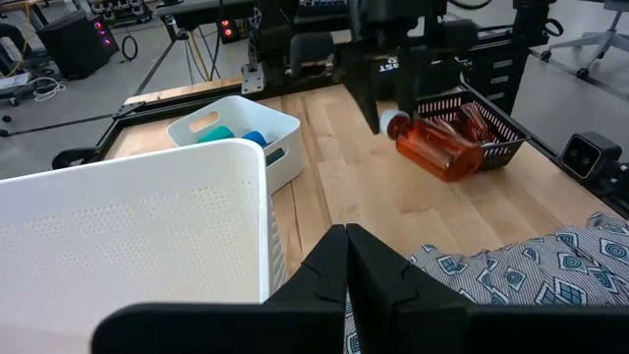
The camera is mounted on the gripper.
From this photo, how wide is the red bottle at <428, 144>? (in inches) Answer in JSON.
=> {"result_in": 1.6}
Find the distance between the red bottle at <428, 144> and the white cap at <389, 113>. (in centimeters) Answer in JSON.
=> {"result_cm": 5.8}
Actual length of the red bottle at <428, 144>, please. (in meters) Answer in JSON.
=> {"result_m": 0.102}
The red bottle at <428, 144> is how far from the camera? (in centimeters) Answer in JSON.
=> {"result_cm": 27.8}
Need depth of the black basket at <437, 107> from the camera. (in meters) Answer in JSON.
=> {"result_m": 0.530}
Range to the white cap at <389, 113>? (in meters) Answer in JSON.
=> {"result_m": 0.316}
